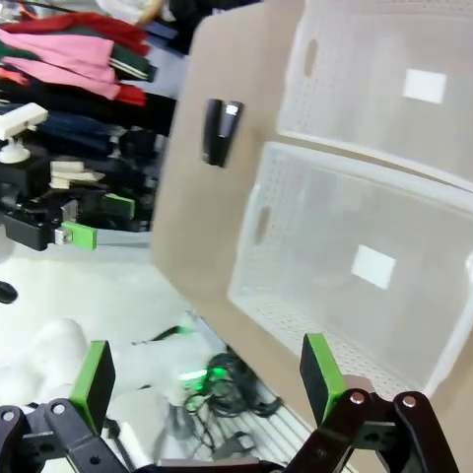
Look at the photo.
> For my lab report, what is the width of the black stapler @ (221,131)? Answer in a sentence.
From the image, the width of the black stapler @ (221,131) is estimated at 5.6 centimetres.
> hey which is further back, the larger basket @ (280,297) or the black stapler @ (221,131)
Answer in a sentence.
Between the black stapler @ (221,131) and the larger basket @ (280,297), the one that lies farther from the camera is the black stapler.
